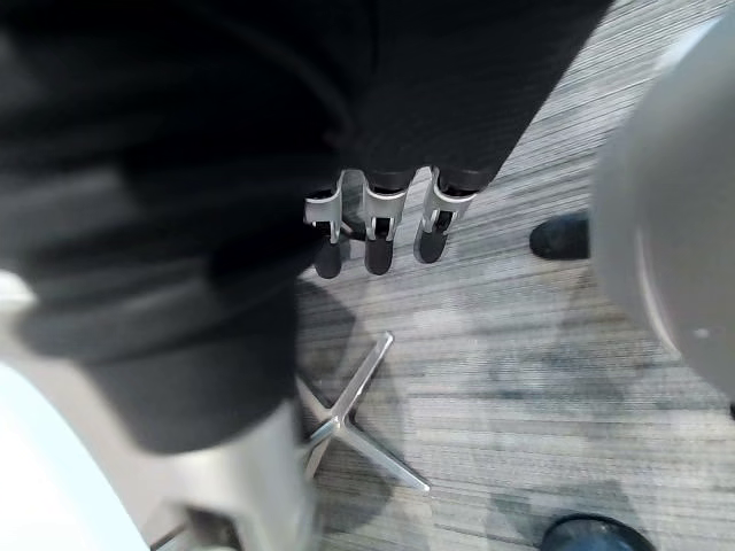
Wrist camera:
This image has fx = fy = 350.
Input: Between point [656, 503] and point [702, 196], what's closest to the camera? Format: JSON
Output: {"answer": "point [702, 196]"}
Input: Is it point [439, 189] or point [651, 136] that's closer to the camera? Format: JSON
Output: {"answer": "point [439, 189]"}
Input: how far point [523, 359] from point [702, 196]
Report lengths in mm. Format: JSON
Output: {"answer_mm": 454}
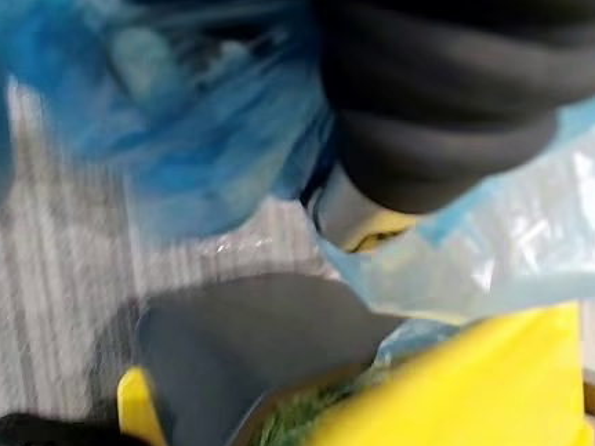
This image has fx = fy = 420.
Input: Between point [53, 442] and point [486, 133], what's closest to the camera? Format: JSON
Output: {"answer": "point [486, 133]"}
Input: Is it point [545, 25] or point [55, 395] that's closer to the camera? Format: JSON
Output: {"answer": "point [545, 25]"}
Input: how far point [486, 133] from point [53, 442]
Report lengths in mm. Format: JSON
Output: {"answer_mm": 564}
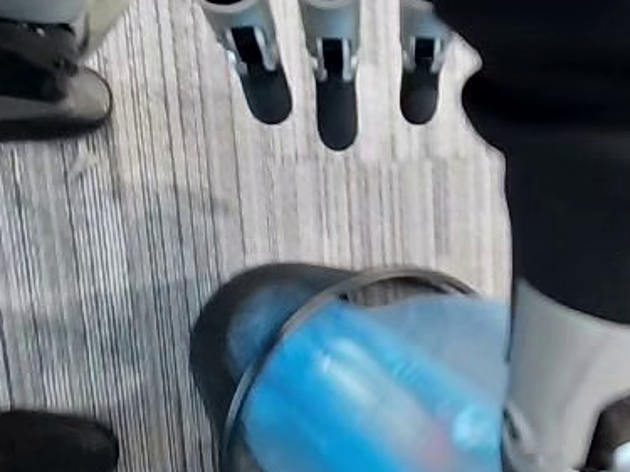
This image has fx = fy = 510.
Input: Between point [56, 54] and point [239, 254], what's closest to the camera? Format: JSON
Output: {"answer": "point [56, 54]"}
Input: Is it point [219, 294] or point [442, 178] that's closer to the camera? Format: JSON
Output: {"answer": "point [219, 294]"}
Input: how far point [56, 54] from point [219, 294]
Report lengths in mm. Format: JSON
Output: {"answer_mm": 318}
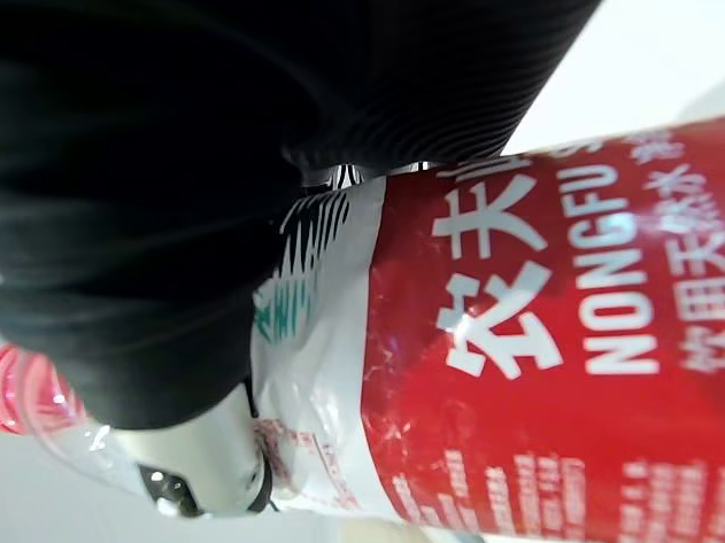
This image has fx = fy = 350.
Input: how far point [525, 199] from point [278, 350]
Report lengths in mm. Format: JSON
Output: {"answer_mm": 56}
